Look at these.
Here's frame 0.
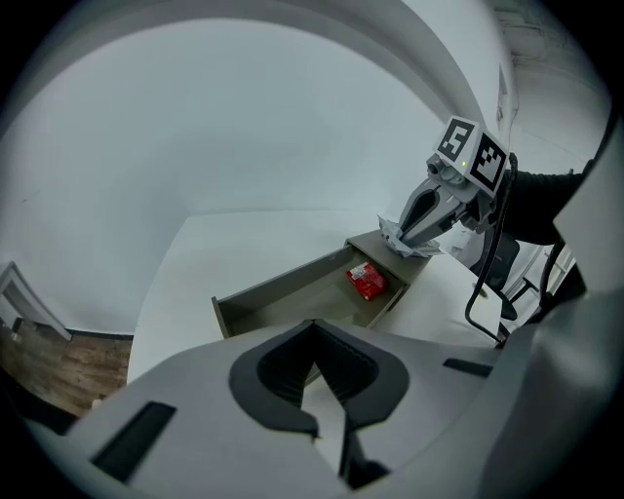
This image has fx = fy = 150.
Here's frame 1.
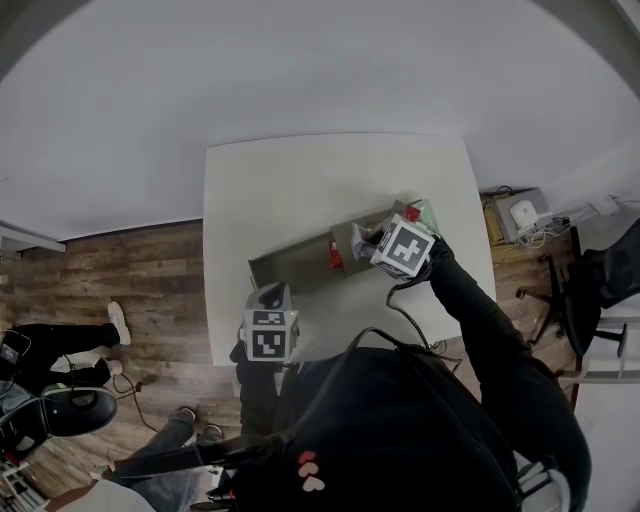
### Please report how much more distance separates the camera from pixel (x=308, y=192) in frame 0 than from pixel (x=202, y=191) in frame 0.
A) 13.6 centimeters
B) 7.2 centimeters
A

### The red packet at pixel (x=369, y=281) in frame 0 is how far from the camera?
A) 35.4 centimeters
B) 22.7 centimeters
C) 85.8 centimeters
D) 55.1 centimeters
B

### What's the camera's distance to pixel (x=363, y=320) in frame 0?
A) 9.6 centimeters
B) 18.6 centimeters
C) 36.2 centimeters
B

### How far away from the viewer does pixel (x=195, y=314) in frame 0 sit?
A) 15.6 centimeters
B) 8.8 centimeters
A

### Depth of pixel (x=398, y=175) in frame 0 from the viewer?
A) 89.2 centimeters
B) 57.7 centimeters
B

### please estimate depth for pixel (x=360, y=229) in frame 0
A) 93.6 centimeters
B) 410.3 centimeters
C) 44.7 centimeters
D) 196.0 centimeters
C

